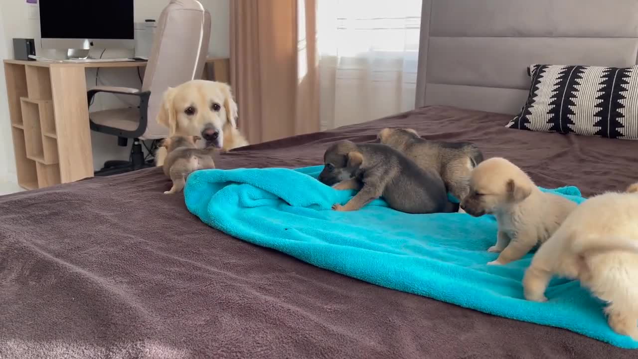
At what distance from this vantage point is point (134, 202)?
1360mm

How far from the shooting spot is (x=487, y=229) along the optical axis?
1.23 metres

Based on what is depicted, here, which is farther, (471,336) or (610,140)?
(610,140)

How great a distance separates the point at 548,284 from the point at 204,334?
22.6 inches

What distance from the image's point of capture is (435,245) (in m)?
1.10

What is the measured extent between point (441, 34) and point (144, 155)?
2770 millimetres

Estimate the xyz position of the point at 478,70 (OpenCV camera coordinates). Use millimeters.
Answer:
(1050, -721, 3242)

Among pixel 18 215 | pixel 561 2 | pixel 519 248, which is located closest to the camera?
pixel 519 248

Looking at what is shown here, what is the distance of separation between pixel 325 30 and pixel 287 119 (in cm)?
82

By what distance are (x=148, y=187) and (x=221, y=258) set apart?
638 mm

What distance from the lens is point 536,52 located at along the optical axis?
2.97 meters

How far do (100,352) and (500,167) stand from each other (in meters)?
0.85

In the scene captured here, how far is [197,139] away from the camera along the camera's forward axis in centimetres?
222

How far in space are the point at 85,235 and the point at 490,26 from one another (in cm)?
284

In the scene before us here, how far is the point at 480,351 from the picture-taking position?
0.72 m

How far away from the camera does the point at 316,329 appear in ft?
2.45

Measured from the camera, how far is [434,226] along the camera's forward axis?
48.2 inches

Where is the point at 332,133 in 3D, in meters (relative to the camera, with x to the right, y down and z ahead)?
(0.07, -0.23, 2.46)

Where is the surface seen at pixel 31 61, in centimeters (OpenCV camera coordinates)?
(-210, -87, 360)

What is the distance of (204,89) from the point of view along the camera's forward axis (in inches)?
89.1

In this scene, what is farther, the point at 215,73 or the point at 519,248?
the point at 215,73

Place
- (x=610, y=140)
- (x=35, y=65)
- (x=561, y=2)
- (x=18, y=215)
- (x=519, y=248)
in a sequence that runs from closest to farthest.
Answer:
(x=519, y=248)
(x=18, y=215)
(x=610, y=140)
(x=561, y=2)
(x=35, y=65)

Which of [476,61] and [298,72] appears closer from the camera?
[476,61]
